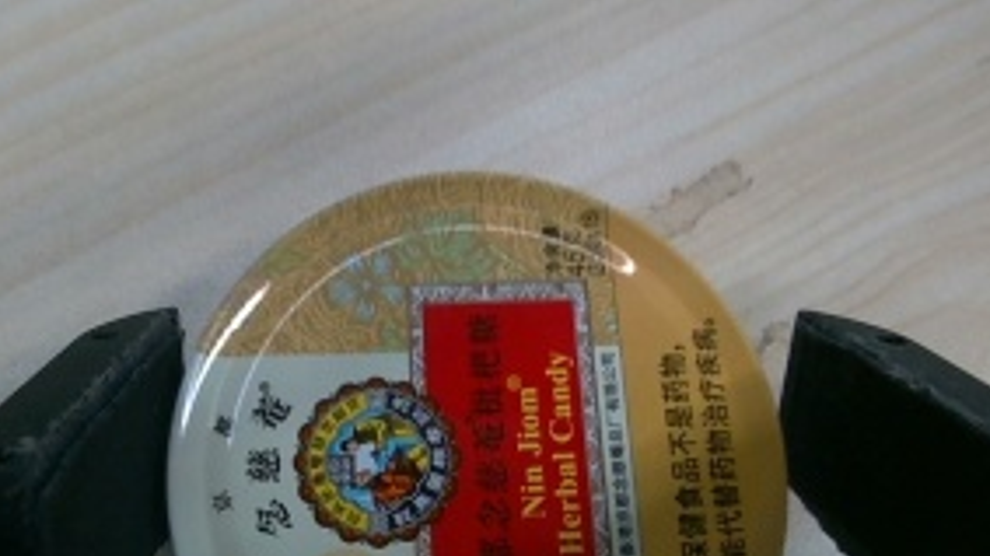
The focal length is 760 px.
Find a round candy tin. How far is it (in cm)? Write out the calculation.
Location: (481, 477)
Endpoints: (173, 447), (778, 447)
Apparent size = 778 − 173 = 605 px
Physical size ≈ 6.5 cm
Depth = focal length × physical size / apparent size = 760 × 6.5 / 605 = 8.2 cm
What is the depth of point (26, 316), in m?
0.113
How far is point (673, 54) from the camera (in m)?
0.126
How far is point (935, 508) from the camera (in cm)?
7.0
